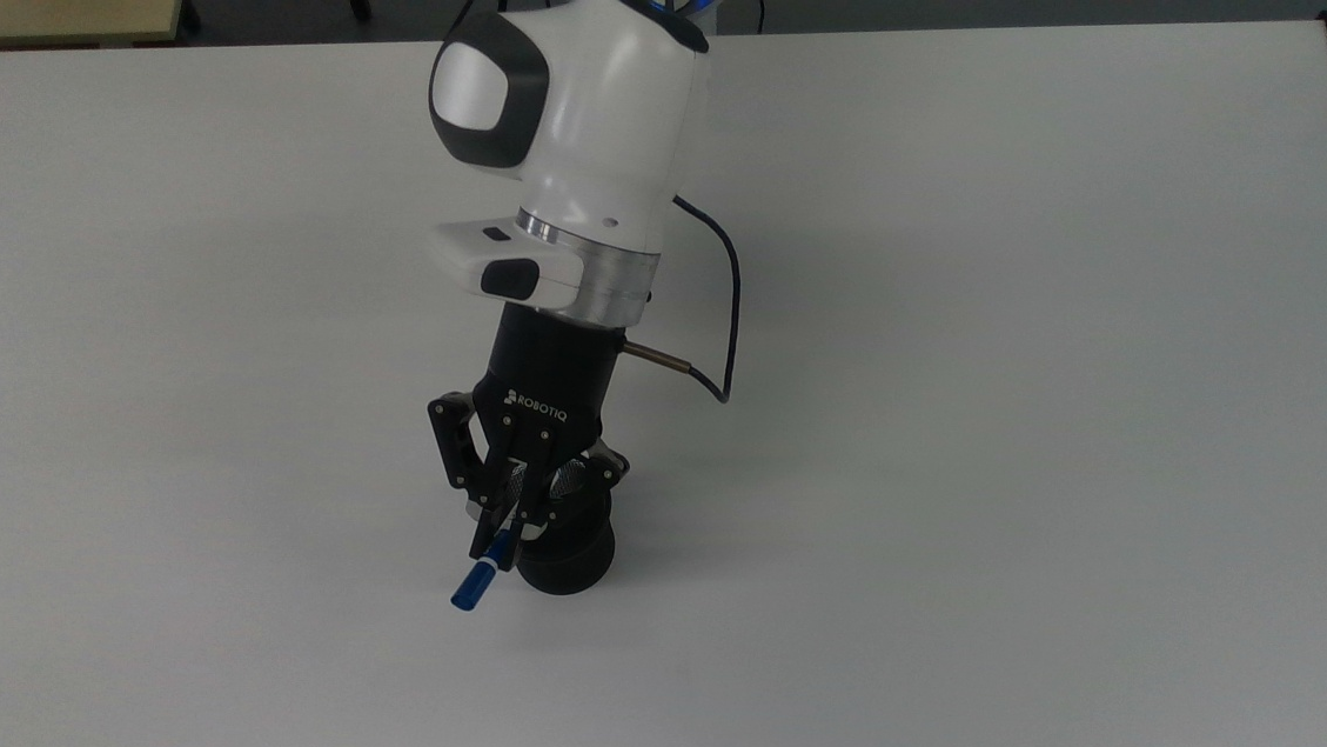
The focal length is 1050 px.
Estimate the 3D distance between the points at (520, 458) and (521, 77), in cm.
22.8
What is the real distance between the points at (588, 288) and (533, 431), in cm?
10.8
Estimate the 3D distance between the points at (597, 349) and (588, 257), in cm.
6.0
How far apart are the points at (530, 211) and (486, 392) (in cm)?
12.2
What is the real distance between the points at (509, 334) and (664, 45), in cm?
18.7
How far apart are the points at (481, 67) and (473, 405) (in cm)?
20.2
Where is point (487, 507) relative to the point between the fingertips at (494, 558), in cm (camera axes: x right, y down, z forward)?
-0.1, -3.5, -1.6
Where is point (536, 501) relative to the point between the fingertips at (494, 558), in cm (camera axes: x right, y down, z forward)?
3.3, -3.9, -2.8
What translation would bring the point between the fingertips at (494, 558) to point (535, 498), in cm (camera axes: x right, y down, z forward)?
3.3, -4.2, -2.8
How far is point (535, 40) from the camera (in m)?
0.595
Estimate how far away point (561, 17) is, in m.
0.588
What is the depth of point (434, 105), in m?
0.628
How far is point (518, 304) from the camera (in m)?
0.633
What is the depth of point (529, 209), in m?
0.597
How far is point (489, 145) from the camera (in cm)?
60.7
